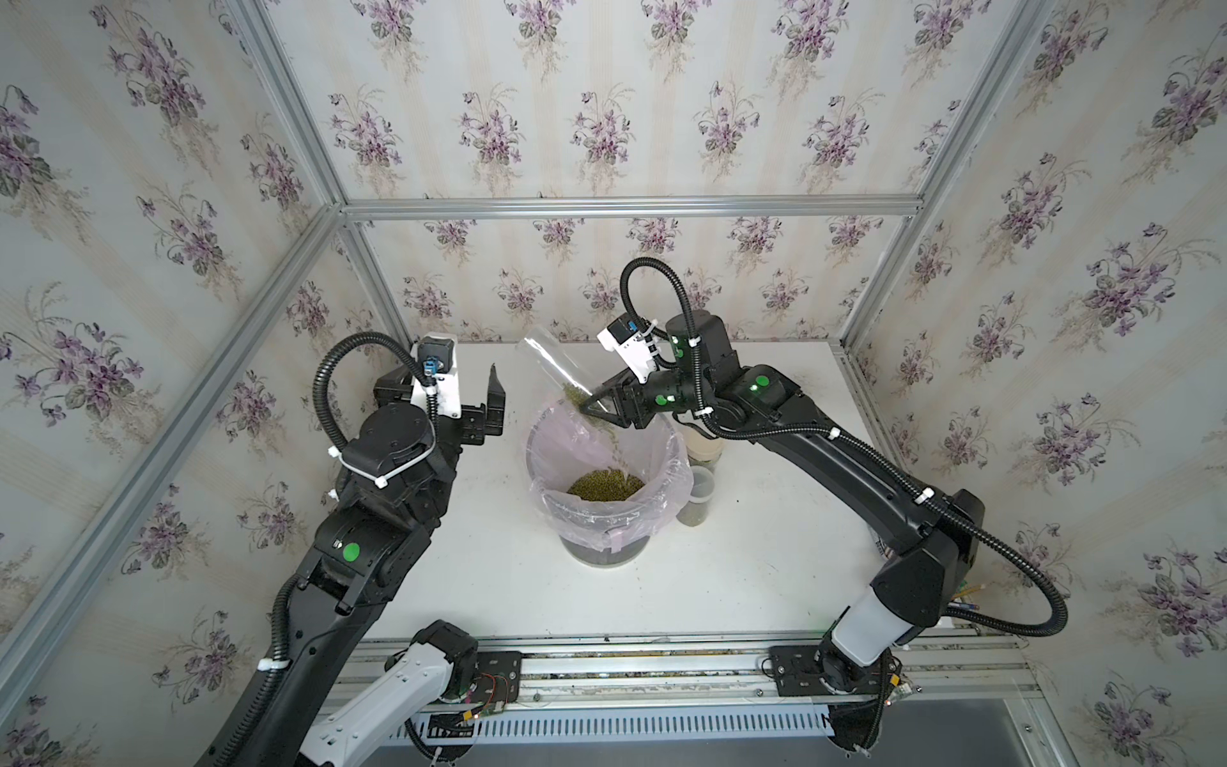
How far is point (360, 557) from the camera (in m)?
0.400
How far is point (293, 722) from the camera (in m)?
0.380
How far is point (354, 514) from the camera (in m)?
0.430
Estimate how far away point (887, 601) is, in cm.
49.4
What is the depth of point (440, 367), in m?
0.466
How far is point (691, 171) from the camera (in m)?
0.948
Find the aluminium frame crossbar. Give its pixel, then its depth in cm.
(795, 204), 97.1 cm
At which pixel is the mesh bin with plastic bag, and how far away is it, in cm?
(567, 443), 82.8 cm
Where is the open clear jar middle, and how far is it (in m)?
(703, 479), 0.878 m
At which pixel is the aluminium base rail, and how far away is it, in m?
(707, 689), 0.740 m
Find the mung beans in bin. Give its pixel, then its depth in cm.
(609, 484), 93.0 cm
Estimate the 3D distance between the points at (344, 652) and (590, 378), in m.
0.428
